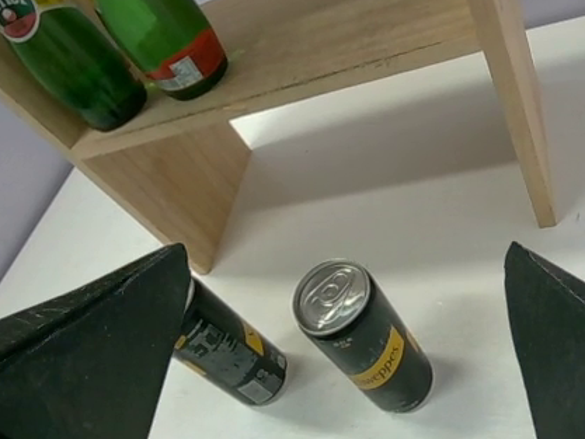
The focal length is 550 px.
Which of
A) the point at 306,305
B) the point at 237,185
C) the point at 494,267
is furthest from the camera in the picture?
the point at 237,185

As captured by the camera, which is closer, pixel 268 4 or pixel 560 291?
pixel 560 291

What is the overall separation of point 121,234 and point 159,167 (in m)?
0.225

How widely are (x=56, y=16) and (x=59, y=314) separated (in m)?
0.401

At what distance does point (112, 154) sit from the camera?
55.9cm

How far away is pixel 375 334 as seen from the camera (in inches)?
13.95

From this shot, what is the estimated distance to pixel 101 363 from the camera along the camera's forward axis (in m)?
0.109

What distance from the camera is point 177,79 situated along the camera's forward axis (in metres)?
0.444

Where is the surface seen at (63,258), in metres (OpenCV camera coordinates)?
(-0.323, 0.055, 0.836)

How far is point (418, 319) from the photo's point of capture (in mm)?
479

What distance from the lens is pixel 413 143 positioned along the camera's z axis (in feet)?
2.023

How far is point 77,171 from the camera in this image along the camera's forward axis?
99.3 cm

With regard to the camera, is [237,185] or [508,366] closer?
[508,366]

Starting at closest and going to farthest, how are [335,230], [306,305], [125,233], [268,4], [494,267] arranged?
1. [306,305]
2. [494,267]
3. [268,4]
4. [335,230]
5. [125,233]

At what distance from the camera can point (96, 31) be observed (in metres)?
0.461

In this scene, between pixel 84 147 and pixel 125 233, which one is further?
pixel 125 233

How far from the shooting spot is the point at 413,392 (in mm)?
415

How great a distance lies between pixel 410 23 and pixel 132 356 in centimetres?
32.5

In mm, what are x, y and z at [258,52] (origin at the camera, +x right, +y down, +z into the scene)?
(-28, -139, 461)

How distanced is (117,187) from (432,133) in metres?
0.338

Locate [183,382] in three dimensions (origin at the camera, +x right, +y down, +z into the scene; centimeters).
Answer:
(-10.7, 16.2, 57.7)

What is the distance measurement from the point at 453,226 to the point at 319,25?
22.5cm

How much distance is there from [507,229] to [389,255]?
0.116 metres
